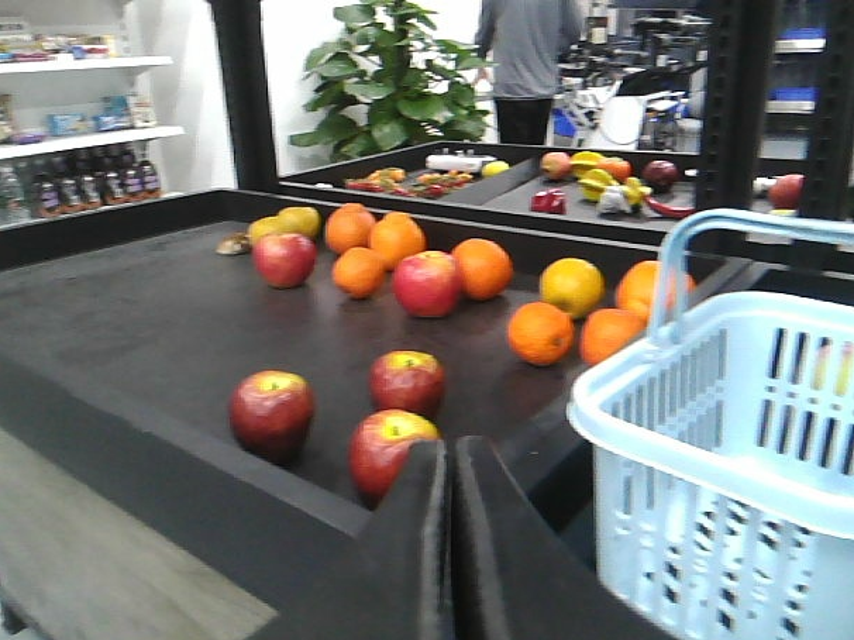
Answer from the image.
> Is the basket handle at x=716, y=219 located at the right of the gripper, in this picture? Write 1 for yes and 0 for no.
1
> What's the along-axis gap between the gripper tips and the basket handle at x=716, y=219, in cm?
The basket handle at x=716, y=219 is 33.0 cm ahead.
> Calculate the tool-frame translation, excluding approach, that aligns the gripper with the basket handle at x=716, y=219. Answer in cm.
It's 17.4 cm right and 3.0 cm down.
